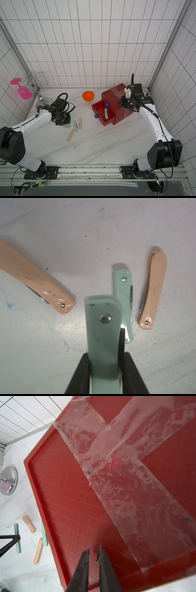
The left/right displacement of the mint-green fruit knife @ (x=103, y=338) relative to the tool tip is 0.002 meters to the right.
The range from the camera to the mint-green fruit knife @ (x=103, y=338) is 0.076 meters.
In the gripper frame, the vertical correction needed to align with the mint-green fruit knife @ (x=103, y=338) is 0.027 meters up.
